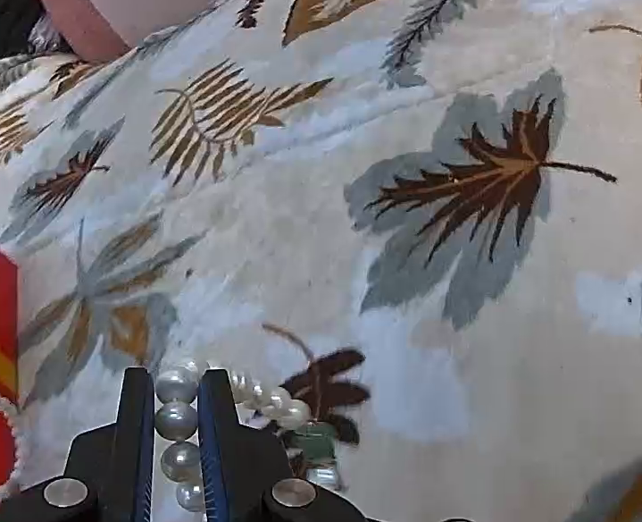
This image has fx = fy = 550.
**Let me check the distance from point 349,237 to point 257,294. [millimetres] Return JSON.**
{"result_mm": 58}

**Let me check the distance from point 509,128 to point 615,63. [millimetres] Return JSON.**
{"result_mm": 81}

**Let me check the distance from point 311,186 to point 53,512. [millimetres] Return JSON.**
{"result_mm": 280}

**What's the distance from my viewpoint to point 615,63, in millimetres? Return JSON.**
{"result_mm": 272}

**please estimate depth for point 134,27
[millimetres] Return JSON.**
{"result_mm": 627}

